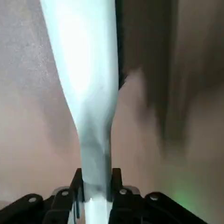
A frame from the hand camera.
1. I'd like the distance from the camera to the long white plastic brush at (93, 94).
About 11.6 cm
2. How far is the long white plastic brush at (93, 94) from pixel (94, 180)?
About 6.1 cm
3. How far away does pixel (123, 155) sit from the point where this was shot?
About 23.8 cm
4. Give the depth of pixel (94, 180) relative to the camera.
About 12.8 cm
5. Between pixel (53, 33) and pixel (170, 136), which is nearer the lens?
Pixel (53, 33)
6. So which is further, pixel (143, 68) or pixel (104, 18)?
Pixel (143, 68)
